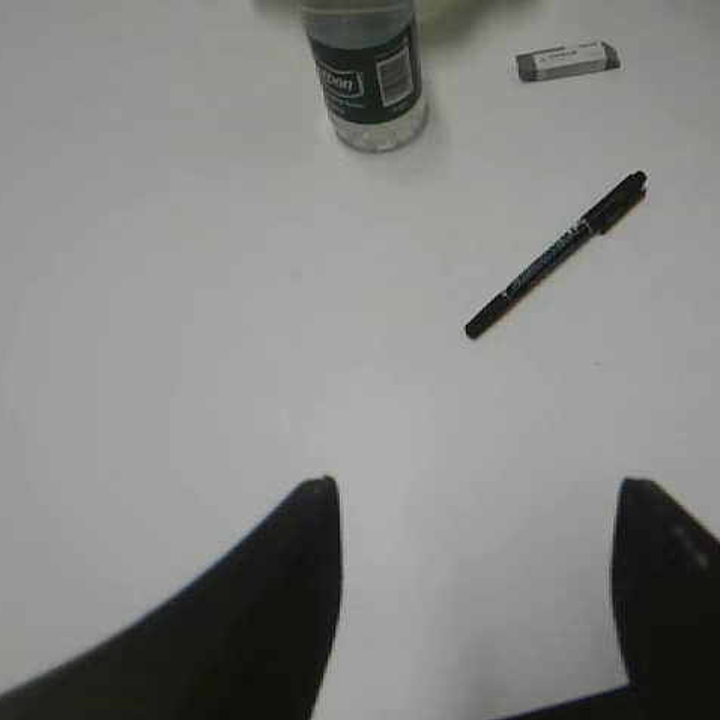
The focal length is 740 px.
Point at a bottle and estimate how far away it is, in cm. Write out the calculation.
Pixel: (367, 75)
Endpoints: (318, 78), (420, 67)
Size in pixels = √((420 − 318)² + (78 − 67)²) = 103 px
Actual size ≈ 5.5 cm
Distance from the camera = focal length × actual size ÷ size in pixels = 740 × 5.5 ÷ 103 = 39.5 cm
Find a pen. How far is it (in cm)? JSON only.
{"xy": [555, 257], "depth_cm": 38.9}
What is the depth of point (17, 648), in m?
0.314
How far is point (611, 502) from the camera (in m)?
0.334
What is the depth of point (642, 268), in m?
0.393
